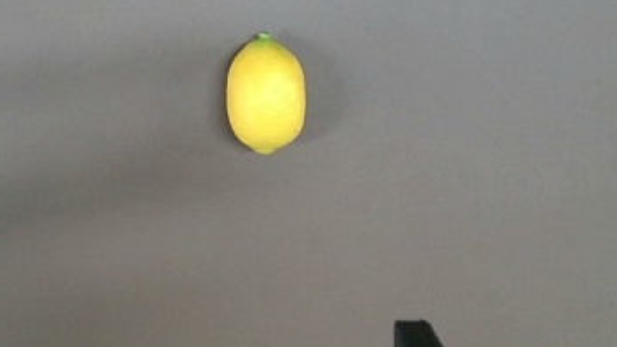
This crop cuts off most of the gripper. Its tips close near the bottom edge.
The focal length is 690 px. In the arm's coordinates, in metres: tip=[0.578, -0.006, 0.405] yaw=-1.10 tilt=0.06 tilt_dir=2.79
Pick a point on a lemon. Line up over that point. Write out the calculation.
Lemon: pixel (264, 77)
Going straight down, the gripper lands at: (239, 86)
Offset right in the image ≈ 0.018 m
Offset up in the image ≈ 0.007 m
Image right, in the arm's axes = (cos(yaw), sin(yaw)) = (cos(-1.10), sin(-1.10)) = (0.454, -0.891)
Image up, in the arm's axes = (-sin(yaw), cos(yaw)) = (0.891, 0.454)
Move = offset right * image right + offset up * image up = 0.018 * (0.454, -0.891) + 0.007 * (0.891, 0.454) = (0.014, -0.013) m
New position = tip + move = (0.578, -0.006) + (0.014, -0.013) = (0.592, -0.019) m
Length of the move = sqrt(0.014^2 + (-0.013)^2) = 0.019 m
Lined up before the move (within 0.02 m)? 0.019 < 0.02, so yes
